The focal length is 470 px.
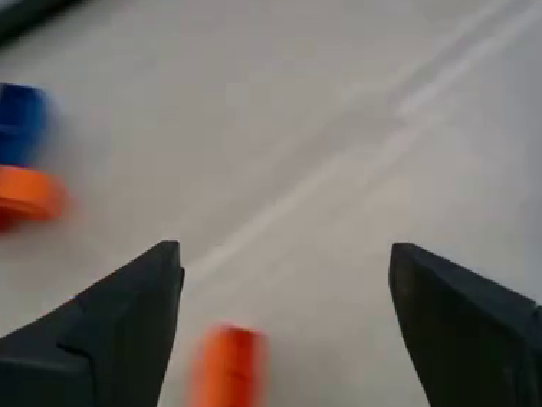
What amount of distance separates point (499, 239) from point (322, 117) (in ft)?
0.433

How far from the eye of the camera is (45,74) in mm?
319

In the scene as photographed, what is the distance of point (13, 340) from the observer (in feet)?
0.205

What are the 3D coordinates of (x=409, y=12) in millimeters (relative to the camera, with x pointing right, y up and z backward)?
(101, 141, -346)

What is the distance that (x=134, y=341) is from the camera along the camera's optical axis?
0.075 metres

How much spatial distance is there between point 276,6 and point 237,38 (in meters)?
0.040

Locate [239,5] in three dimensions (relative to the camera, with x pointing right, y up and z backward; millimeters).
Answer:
(-24, 150, -344)

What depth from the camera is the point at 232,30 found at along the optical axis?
336mm

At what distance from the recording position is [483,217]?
0.298 meters

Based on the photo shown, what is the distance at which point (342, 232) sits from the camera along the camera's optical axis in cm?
29.1

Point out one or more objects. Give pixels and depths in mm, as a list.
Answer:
- single orange block [226, 376]: 233 mm

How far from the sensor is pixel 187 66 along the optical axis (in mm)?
325

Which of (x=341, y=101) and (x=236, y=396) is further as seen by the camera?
(x=341, y=101)

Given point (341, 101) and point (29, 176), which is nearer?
point (29, 176)

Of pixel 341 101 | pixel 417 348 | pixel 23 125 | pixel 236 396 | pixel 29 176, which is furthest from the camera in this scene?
pixel 341 101

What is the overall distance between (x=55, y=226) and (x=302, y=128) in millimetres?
172

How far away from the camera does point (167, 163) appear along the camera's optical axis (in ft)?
0.986
